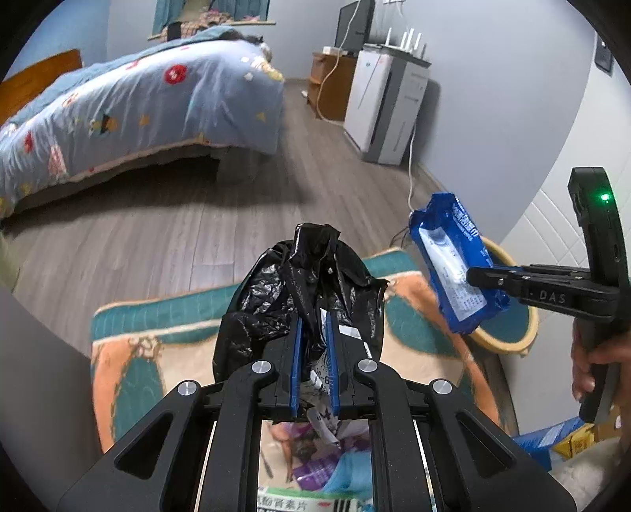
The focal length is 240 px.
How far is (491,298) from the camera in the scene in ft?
0.588

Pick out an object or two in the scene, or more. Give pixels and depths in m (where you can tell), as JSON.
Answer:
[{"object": "medicine box", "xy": [312, 500]}, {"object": "crumpled black plastic bag", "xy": [304, 292]}, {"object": "white appliance", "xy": [387, 114], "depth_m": 0.954}]

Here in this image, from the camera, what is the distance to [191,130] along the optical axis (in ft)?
2.007

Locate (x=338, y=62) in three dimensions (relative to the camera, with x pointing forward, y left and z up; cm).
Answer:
(119.3, -14.7, 128.6)

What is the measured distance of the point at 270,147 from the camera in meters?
0.724

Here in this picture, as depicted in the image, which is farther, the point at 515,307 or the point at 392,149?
the point at 392,149

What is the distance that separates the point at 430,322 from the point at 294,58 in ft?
11.017

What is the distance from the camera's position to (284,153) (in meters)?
1.079

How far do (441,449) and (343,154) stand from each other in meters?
1.284

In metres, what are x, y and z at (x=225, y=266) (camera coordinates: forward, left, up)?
(0.623, 0.244, -0.019)

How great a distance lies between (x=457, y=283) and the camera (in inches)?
8.34

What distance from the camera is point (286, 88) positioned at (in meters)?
2.268

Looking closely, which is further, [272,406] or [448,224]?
[448,224]

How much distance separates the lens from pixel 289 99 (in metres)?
1.851

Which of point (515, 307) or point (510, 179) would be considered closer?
point (515, 307)

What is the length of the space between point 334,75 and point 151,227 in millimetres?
1432

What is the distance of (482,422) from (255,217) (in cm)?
78.0

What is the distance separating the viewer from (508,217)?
642 mm
